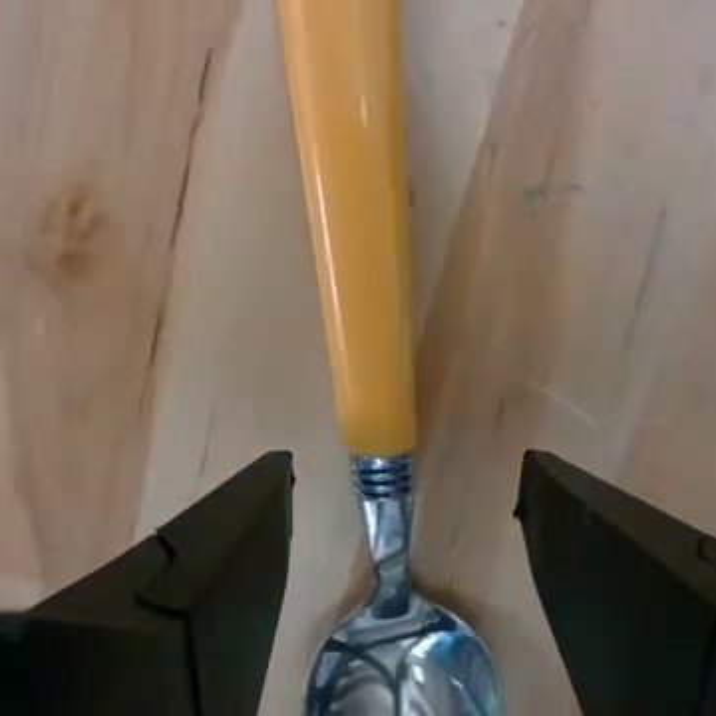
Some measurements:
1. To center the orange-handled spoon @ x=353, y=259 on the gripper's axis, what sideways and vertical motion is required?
1.0 cm left; 3.6 cm up
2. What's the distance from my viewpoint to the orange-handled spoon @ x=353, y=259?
10.1 cm
